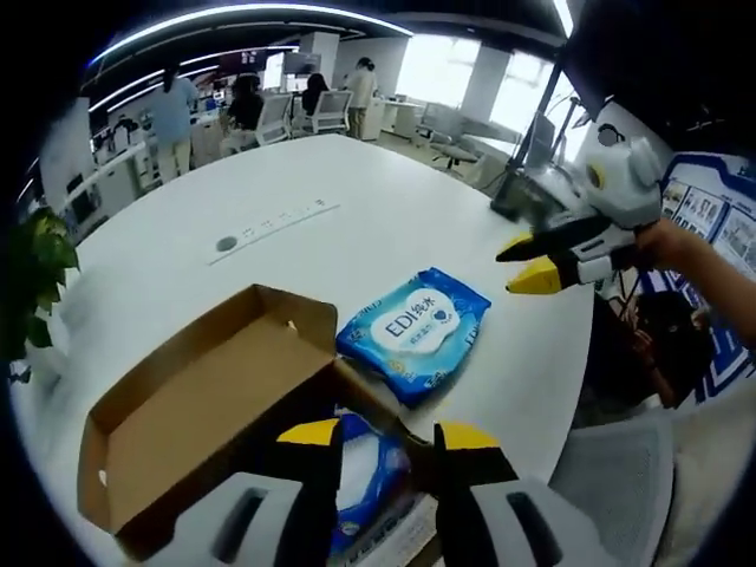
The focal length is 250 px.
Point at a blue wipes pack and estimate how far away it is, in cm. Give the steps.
Location: (418, 331)
Endpoints: (380, 299), (459, 362)
Apparent size = √((459 - 380)² + (362 - 299)²) = 101 px
Actual size ≈ 11.4 cm
Distance = focal length · actual size / apparent size = 250 · 11.4 / 101 = 28.2 cm
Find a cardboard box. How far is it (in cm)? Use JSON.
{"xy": [253, 371], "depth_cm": 18.3}
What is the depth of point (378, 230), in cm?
44.1
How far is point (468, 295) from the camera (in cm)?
30.6
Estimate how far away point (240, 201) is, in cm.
44.9
